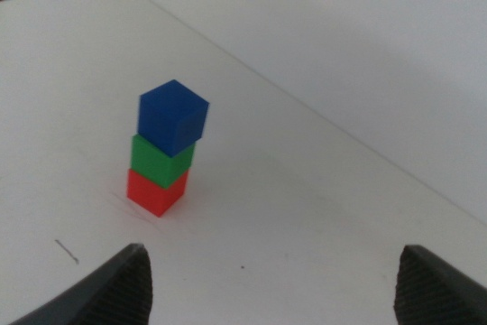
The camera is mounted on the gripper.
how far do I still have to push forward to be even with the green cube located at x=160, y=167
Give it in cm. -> about 30.9 centimetres
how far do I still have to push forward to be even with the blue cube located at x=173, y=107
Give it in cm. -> about 29.5 centimetres
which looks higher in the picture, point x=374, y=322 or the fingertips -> the fingertips
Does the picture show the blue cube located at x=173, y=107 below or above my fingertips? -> above
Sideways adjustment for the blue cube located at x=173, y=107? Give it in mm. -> 88 millimetres left
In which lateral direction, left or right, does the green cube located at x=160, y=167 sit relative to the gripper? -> left
